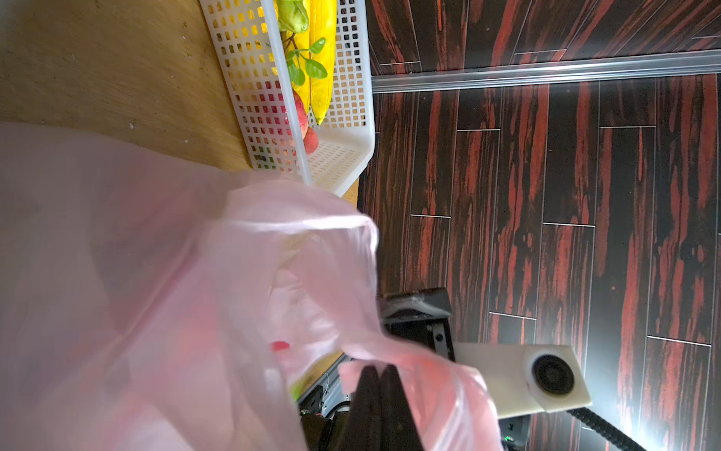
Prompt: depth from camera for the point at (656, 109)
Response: 56.7 centimetres

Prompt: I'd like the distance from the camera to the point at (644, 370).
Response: 54.2 centimetres

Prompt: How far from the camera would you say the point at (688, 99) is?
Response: 54.9 centimetres

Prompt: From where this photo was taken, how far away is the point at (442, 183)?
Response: 71.1 centimetres

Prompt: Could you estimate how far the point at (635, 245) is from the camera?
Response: 56.0 centimetres

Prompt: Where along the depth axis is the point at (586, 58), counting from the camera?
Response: 58.7 centimetres

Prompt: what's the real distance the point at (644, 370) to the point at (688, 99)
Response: 58.6 centimetres

